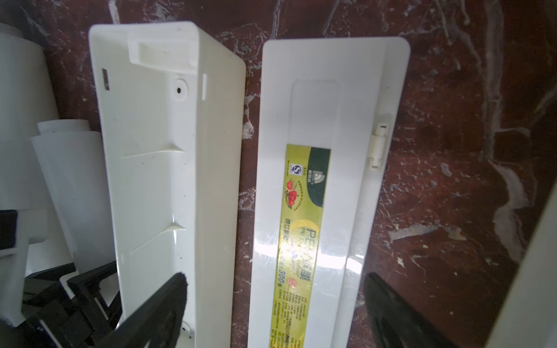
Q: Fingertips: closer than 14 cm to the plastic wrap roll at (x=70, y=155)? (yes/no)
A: no
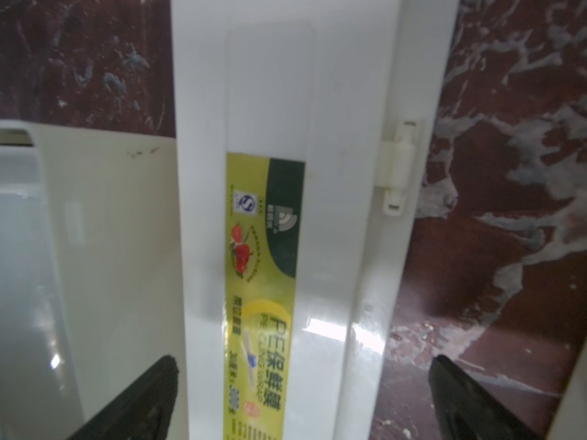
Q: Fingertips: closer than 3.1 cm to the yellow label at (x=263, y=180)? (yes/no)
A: no
